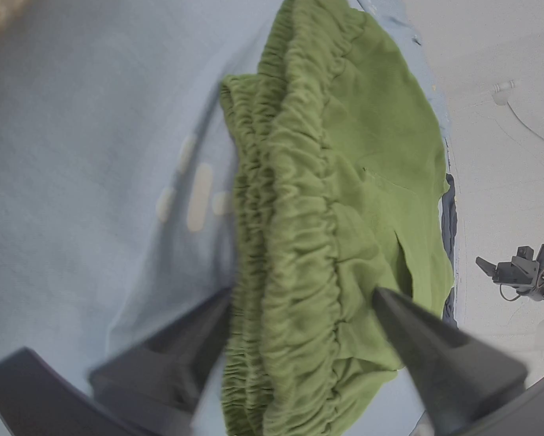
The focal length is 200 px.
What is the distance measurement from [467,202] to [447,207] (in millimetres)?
417

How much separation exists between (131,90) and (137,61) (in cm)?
1.4

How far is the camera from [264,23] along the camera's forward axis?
0.325 feet

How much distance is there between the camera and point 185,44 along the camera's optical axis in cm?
7.0

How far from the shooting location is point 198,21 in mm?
72

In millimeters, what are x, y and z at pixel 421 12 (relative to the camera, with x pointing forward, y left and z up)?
(674, -929, 1319)

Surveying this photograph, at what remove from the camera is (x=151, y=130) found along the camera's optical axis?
2.55 inches

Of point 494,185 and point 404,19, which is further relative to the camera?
point 494,185

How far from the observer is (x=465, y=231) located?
2.282 ft

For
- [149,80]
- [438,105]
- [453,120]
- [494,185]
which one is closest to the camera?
[149,80]

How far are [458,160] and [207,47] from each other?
124.1 cm

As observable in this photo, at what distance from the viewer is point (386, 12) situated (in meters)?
0.277

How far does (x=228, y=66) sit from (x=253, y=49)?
2.6 cm

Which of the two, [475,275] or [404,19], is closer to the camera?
[404,19]

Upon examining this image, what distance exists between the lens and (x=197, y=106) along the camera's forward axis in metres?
0.074

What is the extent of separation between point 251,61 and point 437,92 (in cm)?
75.7

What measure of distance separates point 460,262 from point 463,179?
0.424m

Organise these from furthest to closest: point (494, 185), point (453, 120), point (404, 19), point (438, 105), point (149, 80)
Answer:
point (453, 120) > point (494, 185) > point (438, 105) > point (404, 19) > point (149, 80)

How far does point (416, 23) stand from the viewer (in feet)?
2.484

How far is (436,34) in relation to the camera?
30.12 inches

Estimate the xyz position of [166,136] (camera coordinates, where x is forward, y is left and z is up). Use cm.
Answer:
(6.9, 4.0, 2.8)

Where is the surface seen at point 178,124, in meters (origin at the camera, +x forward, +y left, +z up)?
(0.071, 0.037, 0.034)

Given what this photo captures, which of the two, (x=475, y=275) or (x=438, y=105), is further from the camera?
(x=475, y=275)
